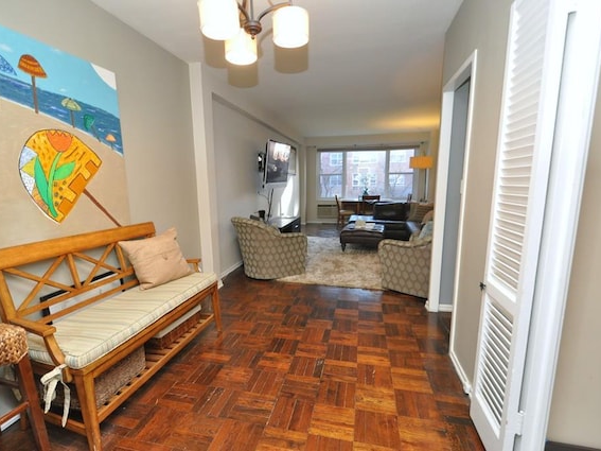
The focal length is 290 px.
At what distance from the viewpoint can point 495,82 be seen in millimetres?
1540

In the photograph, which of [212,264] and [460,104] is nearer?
[460,104]

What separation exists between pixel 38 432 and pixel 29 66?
1.88m

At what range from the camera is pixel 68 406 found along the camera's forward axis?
1334 millimetres

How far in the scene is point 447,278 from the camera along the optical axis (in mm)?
2835

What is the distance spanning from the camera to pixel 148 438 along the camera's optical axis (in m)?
1.47

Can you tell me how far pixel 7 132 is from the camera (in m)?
1.47

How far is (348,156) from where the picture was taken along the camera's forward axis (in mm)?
8604

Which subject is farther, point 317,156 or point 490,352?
point 317,156

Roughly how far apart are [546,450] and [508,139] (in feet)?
4.50

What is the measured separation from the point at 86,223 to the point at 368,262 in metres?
3.65

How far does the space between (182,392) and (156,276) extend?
31.3 inches

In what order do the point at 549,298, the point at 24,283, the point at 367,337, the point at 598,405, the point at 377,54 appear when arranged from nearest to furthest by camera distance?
the point at 549,298
the point at 598,405
the point at 24,283
the point at 367,337
the point at 377,54

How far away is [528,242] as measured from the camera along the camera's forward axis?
1.07 metres

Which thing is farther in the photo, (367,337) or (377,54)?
(377,54)

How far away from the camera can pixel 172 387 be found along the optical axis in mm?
1836

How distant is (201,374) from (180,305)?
1.62ft

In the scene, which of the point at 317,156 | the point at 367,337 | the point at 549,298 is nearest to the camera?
the point at 549,298

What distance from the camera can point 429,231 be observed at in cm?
359

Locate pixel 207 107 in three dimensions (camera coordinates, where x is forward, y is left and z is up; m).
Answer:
(3.19, 1.04, 1.30)

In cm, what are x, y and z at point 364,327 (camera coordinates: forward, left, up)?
(261, -56, -90)

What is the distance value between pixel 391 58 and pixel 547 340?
2.86 metres

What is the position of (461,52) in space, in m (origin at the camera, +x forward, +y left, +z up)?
(2.09, -1.13, 1.22)
